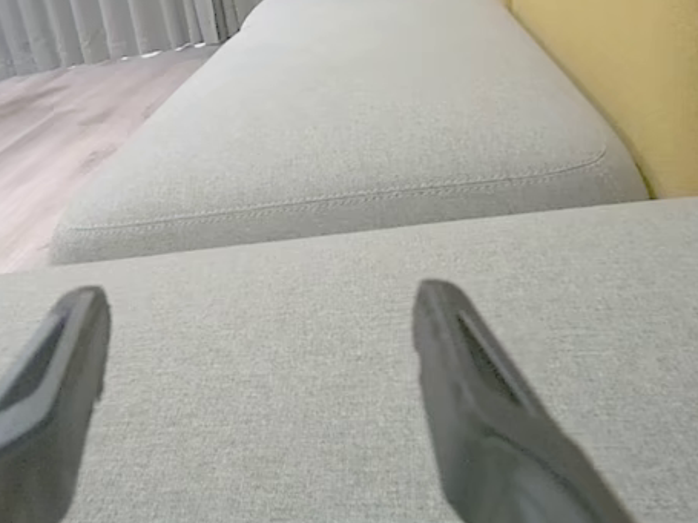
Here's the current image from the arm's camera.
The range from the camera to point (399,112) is 75 cm.
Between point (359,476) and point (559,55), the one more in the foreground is point (359,476).
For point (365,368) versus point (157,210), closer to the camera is point (365,368).
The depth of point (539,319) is 34 cm.
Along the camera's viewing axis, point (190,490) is 27 cm out.
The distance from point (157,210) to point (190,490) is 44 cm.
